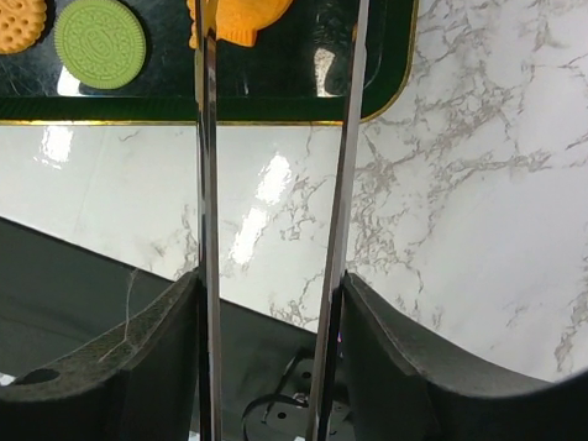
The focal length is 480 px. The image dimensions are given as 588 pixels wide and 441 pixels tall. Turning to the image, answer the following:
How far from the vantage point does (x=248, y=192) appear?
282 mm

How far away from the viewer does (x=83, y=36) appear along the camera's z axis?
0.756 feet

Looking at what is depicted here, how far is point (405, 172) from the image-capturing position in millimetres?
281

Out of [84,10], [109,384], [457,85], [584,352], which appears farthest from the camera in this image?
[584,352]

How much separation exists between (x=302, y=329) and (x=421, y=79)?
174 millimetres

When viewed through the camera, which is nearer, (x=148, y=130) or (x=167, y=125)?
(x=167, y=125)

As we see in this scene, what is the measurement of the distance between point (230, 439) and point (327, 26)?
0.291 m

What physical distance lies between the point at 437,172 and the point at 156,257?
17.7 cm

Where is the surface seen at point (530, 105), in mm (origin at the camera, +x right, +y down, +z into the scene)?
(130, -63, 268)

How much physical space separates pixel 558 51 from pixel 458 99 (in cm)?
5.6

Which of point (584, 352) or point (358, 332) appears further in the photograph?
point (584, 352)

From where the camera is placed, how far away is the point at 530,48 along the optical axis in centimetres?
25.6

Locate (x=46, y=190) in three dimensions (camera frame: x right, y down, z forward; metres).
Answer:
(-0.145, -0.017, 0.275)

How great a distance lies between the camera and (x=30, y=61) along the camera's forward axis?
0.789 feet

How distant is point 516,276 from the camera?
315mm

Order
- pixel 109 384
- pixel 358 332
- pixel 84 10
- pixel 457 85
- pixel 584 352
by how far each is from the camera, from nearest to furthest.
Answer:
pixel 109 384 → pixel 358 332 → pixel 84 10 → pixel 457 85 → pixel 584 352

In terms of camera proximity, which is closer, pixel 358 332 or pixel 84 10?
pixel 358 332

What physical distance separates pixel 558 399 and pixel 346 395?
31.9 cm

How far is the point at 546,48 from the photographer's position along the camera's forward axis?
0.256 metres

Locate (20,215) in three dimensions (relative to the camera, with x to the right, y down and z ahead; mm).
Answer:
(-163, -3, 281)

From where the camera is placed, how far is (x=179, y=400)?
4.18 inches

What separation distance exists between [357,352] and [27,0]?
221mm

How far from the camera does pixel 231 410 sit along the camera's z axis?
13.61 inches
